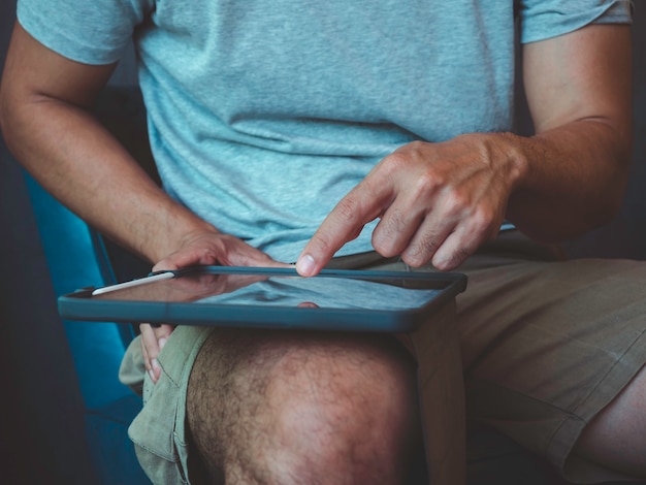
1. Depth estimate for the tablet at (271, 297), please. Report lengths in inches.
Approximately 28.2in
